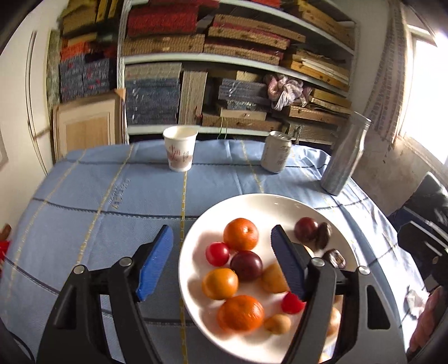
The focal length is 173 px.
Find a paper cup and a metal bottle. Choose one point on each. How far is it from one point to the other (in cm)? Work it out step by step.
Paper cup: at (180, 151), depth ≈ 33.5 cm
Metal bottle: at (344, 156), depth ≈ 31.8 cm
Difference across the image ≈ 36.4 cm
Depth difference = 33.5 − 31.8 = 1.7 cm
Distance = √(difference across the image² + depth difference²) = √(36.4² + 1.7²) = 36.4 cm
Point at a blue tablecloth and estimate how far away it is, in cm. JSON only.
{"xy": [98, 196], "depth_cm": 27.1}
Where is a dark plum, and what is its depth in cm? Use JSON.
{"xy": [246, 265], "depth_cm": 17.2}
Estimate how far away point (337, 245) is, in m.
0.219
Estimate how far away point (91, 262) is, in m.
0.171
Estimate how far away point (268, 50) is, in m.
0.911
